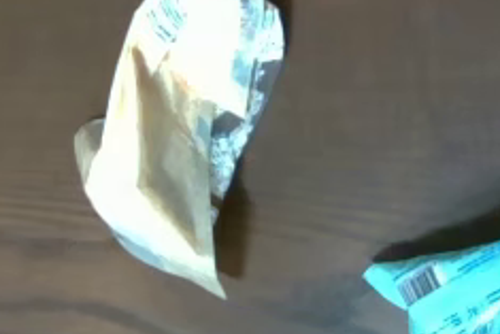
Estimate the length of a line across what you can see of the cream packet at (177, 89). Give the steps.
True size ≈ 8.7 cm
Opposite edges: (116, 75), (261, 110)
Apparent size = √((261 − 116)² + (110 − 75)²) = 149 px
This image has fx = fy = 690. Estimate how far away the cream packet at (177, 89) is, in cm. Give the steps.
Depth = focal length × true size / apparent size = 690 × 8.7 / 149 = 40.3 cm
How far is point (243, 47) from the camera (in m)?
0.39
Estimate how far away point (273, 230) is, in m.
0.40
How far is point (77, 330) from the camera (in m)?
0.46
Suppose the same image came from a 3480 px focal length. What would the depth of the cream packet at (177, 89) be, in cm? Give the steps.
Depth = focal length × true size / apparent size = 3480 × 8.7 / 149 = 203.2 cm
